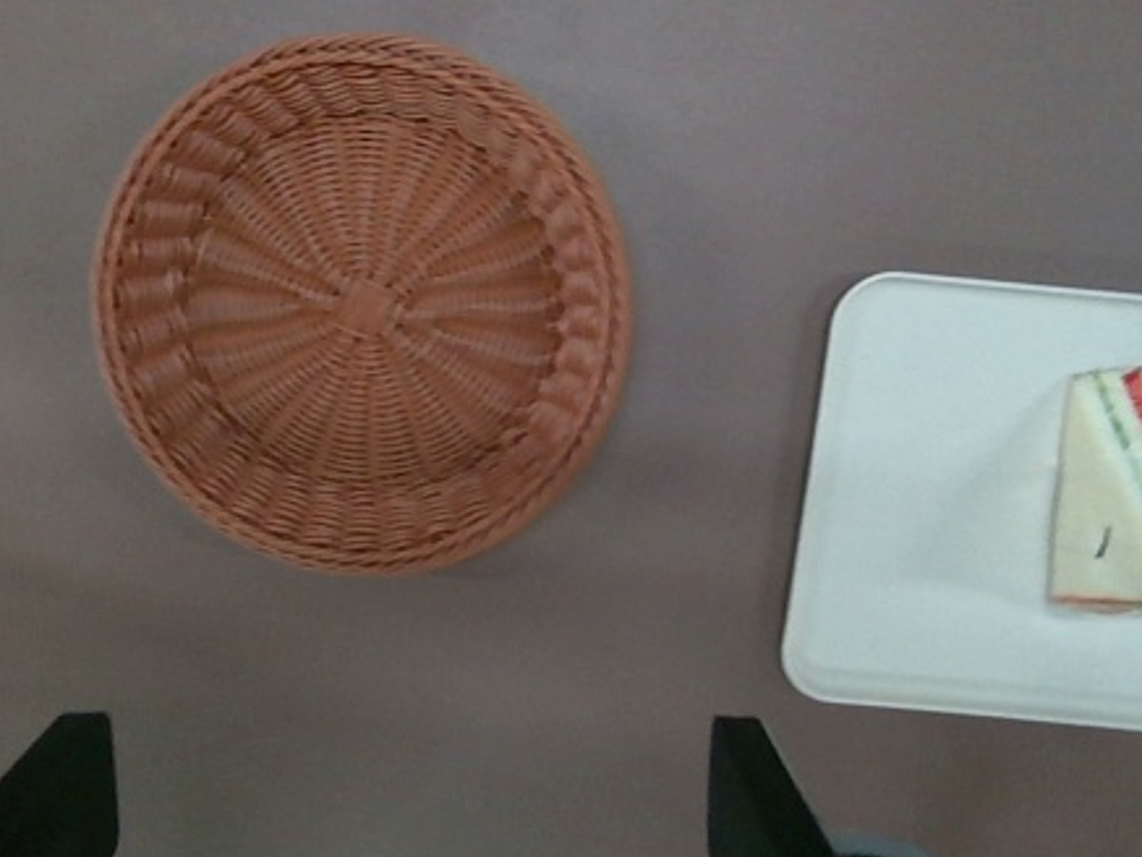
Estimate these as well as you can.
<question>In an upside-down mirrored copy of this picture, flipped only top to bottom, which half holds the part of the basket at column 364, row 273: left or right? Return JSON.</question>
<answer>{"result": "left"}</answer>
<question>Bucketing x into two bins where bin 0 is the right half, which does the tray at column 921, row 612 fall in, column 1 or column 0? Return JSON.</question>
<answer>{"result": "column 0"}</answer>
<question>Trimming one side off the image so that the basket at column 364, row 273 stays in, which side goes, the left or right? Return JSON.</question>
<answer>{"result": "right"}</answer>
